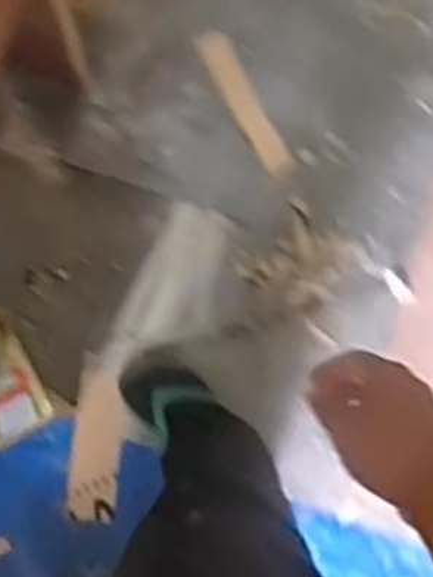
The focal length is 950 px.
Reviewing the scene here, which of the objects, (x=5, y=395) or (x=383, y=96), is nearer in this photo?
(x=5, y=395)

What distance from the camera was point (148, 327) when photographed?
4.741 ft

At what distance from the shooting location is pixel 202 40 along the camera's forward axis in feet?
4.845

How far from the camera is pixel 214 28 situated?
5.024 feet

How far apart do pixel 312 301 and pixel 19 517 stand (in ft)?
1.718

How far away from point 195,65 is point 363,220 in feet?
1.174

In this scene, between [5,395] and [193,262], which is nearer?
[5,395]

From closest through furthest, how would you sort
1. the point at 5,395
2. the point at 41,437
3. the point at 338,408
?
the point at 338,408 < the point at 5,395 < the point at 41,437

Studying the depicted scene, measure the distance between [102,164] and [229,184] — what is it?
19.8 centimetres

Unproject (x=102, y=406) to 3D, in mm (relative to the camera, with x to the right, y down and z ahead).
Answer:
(-165, 169, 1430)

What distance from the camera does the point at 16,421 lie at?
1.191 meters

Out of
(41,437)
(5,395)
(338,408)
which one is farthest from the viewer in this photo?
(41,437)

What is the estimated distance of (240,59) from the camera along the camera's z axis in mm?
1524

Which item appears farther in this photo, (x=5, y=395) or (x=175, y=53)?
(x=175, y=53)

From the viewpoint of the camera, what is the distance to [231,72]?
1489 millimetres

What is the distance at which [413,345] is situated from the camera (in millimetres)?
1412

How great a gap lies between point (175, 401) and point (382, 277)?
0.353 metres

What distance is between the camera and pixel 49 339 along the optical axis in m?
1.451

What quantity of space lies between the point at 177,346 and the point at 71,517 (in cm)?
27.9

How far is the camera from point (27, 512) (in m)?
1.427

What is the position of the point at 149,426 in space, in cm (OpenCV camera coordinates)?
(-9.5, 19.4, 141.6)

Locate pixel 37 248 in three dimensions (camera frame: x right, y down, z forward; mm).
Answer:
(-269, -62, 1454)

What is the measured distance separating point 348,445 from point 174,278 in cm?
86.8
